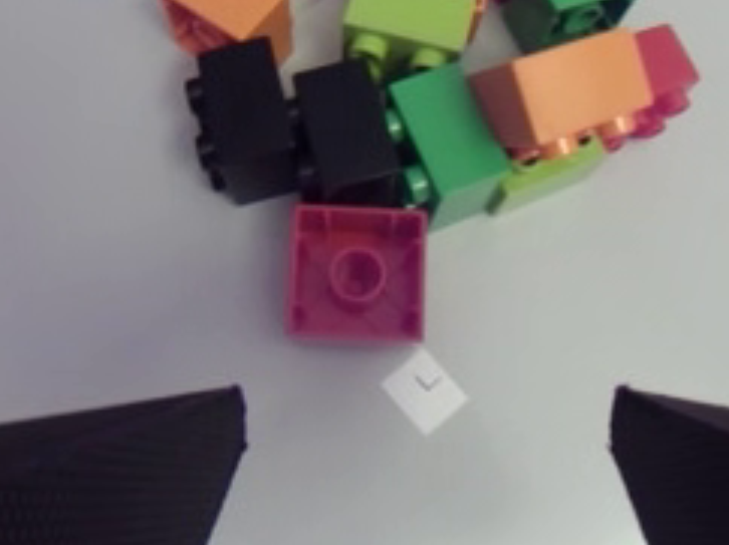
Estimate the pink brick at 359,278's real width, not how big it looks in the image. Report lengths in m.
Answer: ~0.032 metres.
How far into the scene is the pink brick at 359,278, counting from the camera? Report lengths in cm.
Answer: ~16.8 centimetres.
